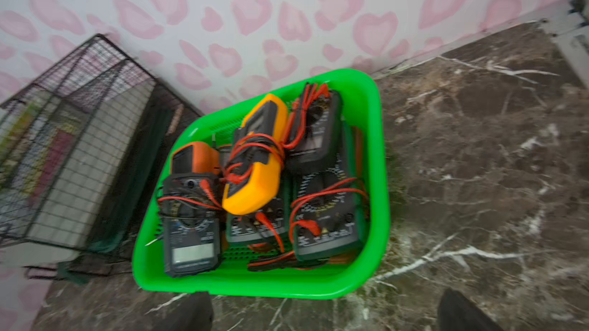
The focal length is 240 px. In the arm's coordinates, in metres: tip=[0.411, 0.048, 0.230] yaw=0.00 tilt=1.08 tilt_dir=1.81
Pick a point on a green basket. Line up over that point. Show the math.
Green basket: at (330, 281)
Going straight down, the gripper lands at: (407, 322)
Gap right in the image ≈ -0.050 m
Gap up in the image ≈ 0.029 m
Image right, in the arm's axes = (cos(yaw), sin(yaw)) = (cos(0.00), sin(0.00)) = (1.000, 0.000)
Image up, in the arm's axes = (-sin(yaw), cos(yaw)) = (0.000, 1.000)
Move = gap right × image right + gap up × image up = -0.050 × (1.000, 0.000) + 0.029 × (0.000, 1.000) = (-0.050, 0.029) m
Goal = tip + move = (0.411, 0.048) + (-0.050, 0.029) = (0.361, 0.077) m
Distance to move = √((-0.050)² + 0.029²) = 0.058 m
Already lined up (within 0.02 m)? 0.058 ≥ 0.02, so no
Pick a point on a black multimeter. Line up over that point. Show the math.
Black multimeter: at (337, 211)
Going straight down, the gripper lands at: (407, 322)
Gap right in the image ≈ -0.043 m
Gap up in the image ≈ 0.094 m
Image right, in the arm's axes = (cos(yaw), sin(yaw)) = (cos(0.00), sin(0.00)) = (1.000, 0.000)
Image up, in the arm's axes = (-sin(yaw), cos(yaw)) = (0.000, 1.000)
Move = gap right × image right + gap up × image up = -0.043 × (1.000, 0.000) + 0.094 × (0.000, 1.000) = (-0.043, 0.094) m
Goal = tip + move = (0.411, 0.048) + (-0.043, 0.094) = (0.368, 0.142) m
Distance to move = √((-0.043)² + 0.094²) = 0.103 m
Already lined up (within 0.02 m)? 0.103 ≥ 0.02, so no
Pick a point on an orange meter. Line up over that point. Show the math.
Orange meter: at (256, 161)
Going straight down, the gripper lands at: (407, 322)
Gap right in the image ≈ -0.107 m
Gap up in the image ≈ 0.132 m
Image right, in the arm's axes = (cos(yaw), sin(yaw)) = (cos(0.00), sin(0.00)) = (1.000, 0.000)
Image up, in the arm's axes = (-sin(yaw), cos(yaw)) = (0.000, 1.000)
Move = gap right × image right + gap up × image up = -0.107 × (1.000, 0.000) + 0.132 × (0.000, 1.000) = (-0.107, 0.132) m
Goal = tip + move = (0.411, 0.048) + (-0.107, 0.132) = (0.304, 0.180) m
Distance to move = √((-0.107)² + 0.132²) = 0.170 m
Already lined up (within 0.02 m)? 0.170 ≥ 0.02, so no
